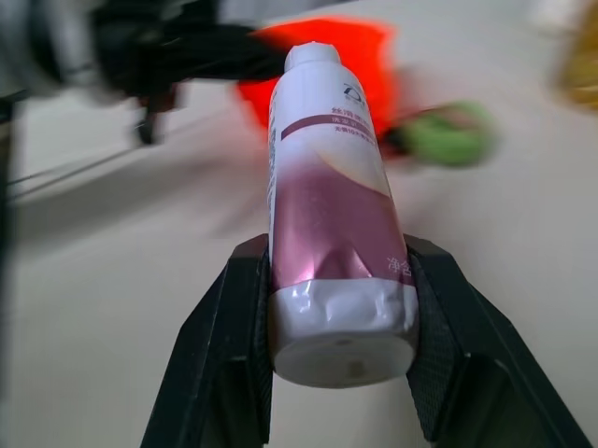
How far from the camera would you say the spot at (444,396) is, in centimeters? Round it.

6 centimeters

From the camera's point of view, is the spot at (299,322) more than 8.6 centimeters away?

No

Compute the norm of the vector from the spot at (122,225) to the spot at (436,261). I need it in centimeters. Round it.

21 centimeters

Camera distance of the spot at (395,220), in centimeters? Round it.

8 centimeters

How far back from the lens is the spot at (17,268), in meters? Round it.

0.22 meters

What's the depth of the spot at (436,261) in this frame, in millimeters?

74 millimeters

